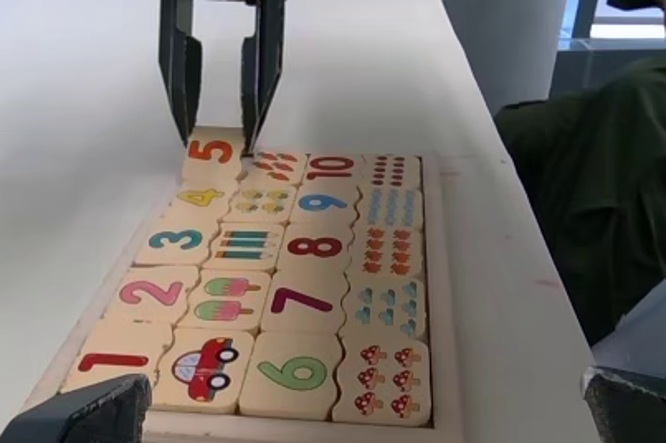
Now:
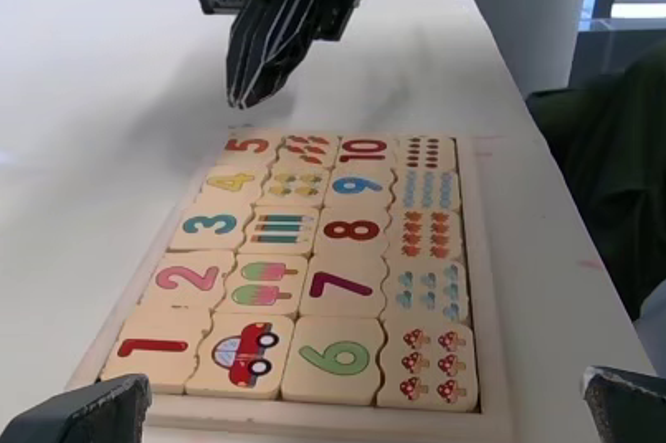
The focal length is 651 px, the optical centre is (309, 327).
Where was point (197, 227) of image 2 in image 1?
[163, 242]
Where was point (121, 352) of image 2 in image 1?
[82, 367]
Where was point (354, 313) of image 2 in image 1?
[314, 329]
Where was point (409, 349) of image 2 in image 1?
[365, 365]
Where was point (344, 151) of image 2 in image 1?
[311, 168]
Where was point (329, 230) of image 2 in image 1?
[293, 247]
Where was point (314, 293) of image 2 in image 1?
[276, 309]
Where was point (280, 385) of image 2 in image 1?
[237, 400]
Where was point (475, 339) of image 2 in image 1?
[430, 355]
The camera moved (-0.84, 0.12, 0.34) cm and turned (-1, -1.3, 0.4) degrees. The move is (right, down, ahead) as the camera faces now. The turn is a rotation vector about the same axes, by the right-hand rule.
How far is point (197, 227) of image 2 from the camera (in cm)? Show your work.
In image 1: (163, 242)
Lens distortion: small
With the camera's turn undone = (163, 242) rotated by (1, 1.3, -0.4) degrees = (177, 232)
Parallax in x = 177 − 197 = -20 px
Pixels from centre = 177 − 309 = -132 px
Depth = (focal length × move right − pixels from centre × move ahead) ÷ parallax = (651 × (-0.84) − (-132) × 0.34) ÷ (-20) = (-546.84 − (-44.88)) ÷ (-20) = -501.96 ÷ (-20) = 25.1 cm
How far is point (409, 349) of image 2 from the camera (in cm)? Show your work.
In image 1: (365, 365)
Lens distortion: small
With the camera's turn undone = (365, 365) rotated by (1, 1.3, -0.4) degrees = (380, 353)
Parallax in x = 380 − 409 = -29 px
Pixels from centre = 380 − 309 = 71 px
Depth = (focal length × move right − pixels from centre × move ahead) ÷ parallax = (651 × (-0.84) − 71 × 0.34) ÷ (-29) = (-546.84 − 24.14) ÷ (-29) = -570.98 ÷ (-29) = 19.7 cm
